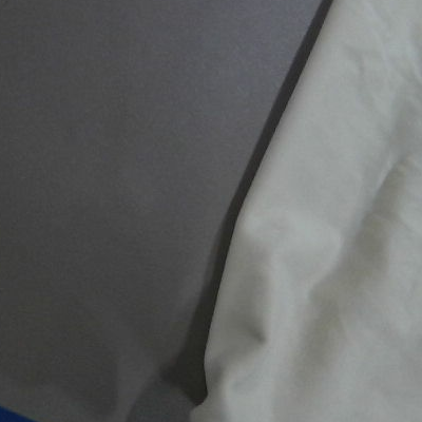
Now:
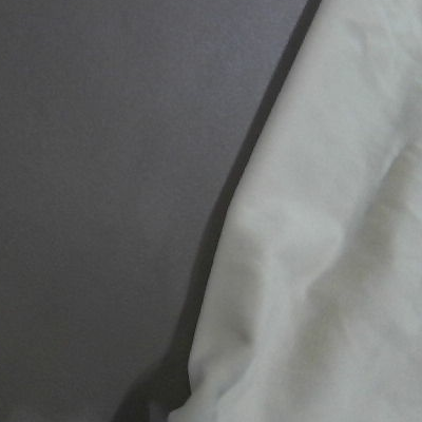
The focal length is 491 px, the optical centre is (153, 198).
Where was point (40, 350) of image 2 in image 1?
[70, 348]
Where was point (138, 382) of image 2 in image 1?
[157, 377]
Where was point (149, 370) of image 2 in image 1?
[166, 366]
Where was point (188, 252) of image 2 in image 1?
[201, 258]
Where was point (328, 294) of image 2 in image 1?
[328, 297]
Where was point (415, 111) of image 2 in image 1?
[407, 128]
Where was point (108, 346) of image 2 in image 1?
[130, 344]
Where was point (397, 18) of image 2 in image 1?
[390, 43]
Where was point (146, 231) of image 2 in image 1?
[163, 239]
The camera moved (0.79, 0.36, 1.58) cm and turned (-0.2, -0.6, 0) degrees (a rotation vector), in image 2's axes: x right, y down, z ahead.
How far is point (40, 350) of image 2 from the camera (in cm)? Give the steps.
In image 1: (70, 348)
Lens distortion: small
Without the rotation = (70, 348) rotated by (0.2, 0.6, 0) degrees = (75, 346)
Disparity in x = 75 - 40 = 35 px
Pixels from centre = 75 - 153 = -78 px
Depth = (focal length · move right - pixels from centre · move ahead) / disparity = (491 · 0.79 - (-78) · 1.58) / 35 = (387.89 - (-123.24)) / 35 = 511.13 / 35 = 14.6 cm
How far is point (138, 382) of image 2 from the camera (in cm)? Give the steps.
In image 1: (157, 377)
Lens distortion: small
Without the rotation = (157, 377) rotated by (0.2, 0.6, 0) degrees = (162, 375)
Disparity in x = 162 - 138 = 24 px
Pixels from centre = 162 - 153 = 9 px
Depth = (focal length · move right - pixels from centre · move ahead) / disparity = (491 · 0.79 - 9 · 1.58) / 24 = (387.89 - 14.22) / 24 = 373.67 / 24 = 15.6 cm
